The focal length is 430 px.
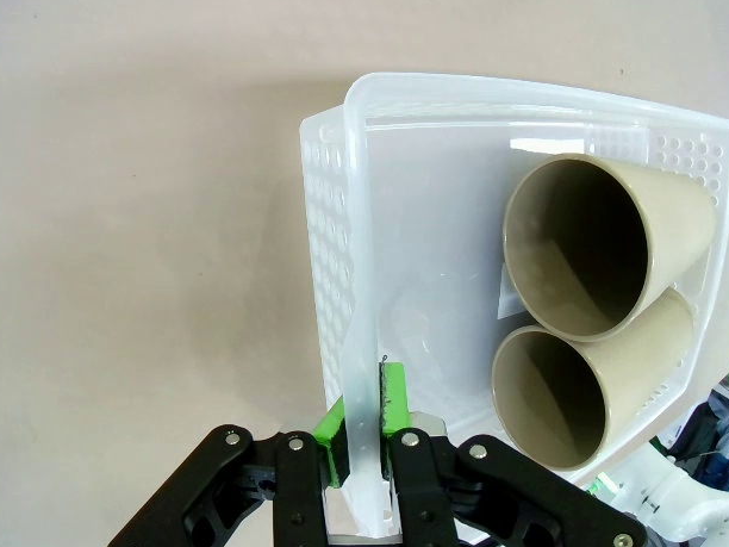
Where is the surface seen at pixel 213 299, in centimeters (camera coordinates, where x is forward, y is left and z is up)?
(19.3, 7.0, -1.2)

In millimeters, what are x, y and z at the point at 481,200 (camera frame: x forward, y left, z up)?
(219, -61, 38)

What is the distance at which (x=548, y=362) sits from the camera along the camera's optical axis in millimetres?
242

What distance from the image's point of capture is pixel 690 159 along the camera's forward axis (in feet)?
0.772

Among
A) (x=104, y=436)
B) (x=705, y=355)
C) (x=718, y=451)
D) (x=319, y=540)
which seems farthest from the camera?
(x=718, y=451)

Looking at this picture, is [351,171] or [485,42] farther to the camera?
[485,42]

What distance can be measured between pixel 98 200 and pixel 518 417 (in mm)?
244

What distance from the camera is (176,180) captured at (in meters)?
0.171

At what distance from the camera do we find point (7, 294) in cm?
15.3

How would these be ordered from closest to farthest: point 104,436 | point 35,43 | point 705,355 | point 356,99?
1. point 356,99
2. point 35,43
3. point 104,436
4. point 705,355

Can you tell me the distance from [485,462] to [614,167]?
13.7 cm

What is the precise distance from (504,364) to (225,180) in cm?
17.8

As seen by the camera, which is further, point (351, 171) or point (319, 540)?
point (351, 171)

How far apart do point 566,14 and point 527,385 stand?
22.7 cm

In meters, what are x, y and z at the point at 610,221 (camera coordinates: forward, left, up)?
(0.229, -0.147, 0.032)

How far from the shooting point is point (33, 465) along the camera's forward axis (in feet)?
0.588

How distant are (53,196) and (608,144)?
1.020 ft

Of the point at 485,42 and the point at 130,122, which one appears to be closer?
the point at 130,122

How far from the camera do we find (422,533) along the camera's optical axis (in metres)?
0.075

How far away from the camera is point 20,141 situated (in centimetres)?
13.8

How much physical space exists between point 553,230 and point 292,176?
0.141 m

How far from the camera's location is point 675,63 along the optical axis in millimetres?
258

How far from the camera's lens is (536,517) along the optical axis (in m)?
0.079
